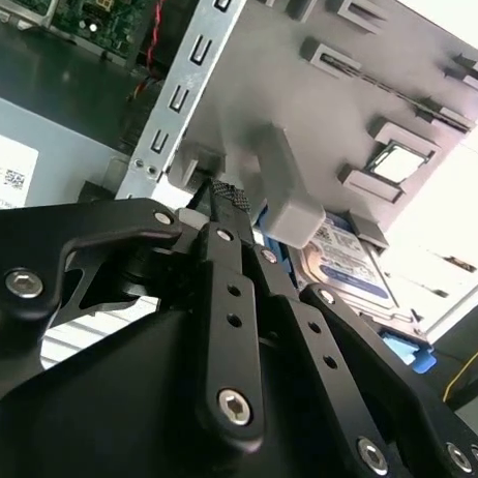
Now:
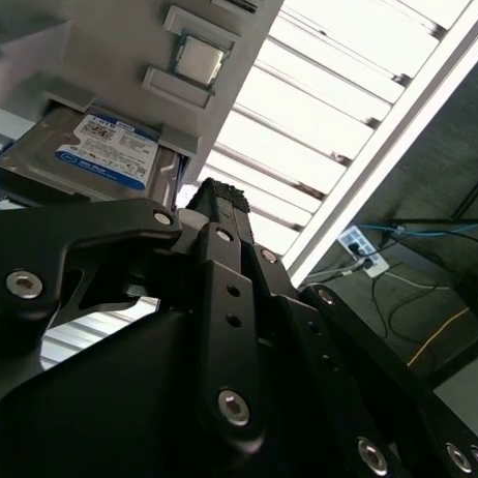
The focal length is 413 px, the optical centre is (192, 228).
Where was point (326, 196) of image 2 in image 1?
[476, 269]
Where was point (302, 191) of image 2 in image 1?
[454, 264]
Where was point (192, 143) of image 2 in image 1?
[378, 231]
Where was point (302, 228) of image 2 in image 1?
[446, 294]
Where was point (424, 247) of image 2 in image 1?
hidden
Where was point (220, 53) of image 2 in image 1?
[420, 159]
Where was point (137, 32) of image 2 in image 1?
[344, 139]
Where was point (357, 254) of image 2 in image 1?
hidden
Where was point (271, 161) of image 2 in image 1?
[433, 241]
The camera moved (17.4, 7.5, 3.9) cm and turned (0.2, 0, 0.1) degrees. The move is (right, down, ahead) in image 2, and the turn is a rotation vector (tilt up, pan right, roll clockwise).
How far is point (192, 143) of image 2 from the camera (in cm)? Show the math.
Match in image 1: (378, 231)
Lens distortion: small
Corrected for the turn = (378, 231) rotated by (-0.2, 0, -0.1) degrees = (378, 232)
Disparity in x = 378 - 192 = 186 px
Pixels from centre = 378 - 192 = 186 px
Depth = (focal length · move right - pixels from centre · move ahead) / disparity = (413 · 17.4 - 186 · 3.9) / 186 = (7186.2 - 725.4) / 186 = 6460.8 / 186 = 34.7 cm
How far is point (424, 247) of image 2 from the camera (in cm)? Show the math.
Match in image 1: hidden, so can't triangulate
Estimated depth ≈ 135.5 cm
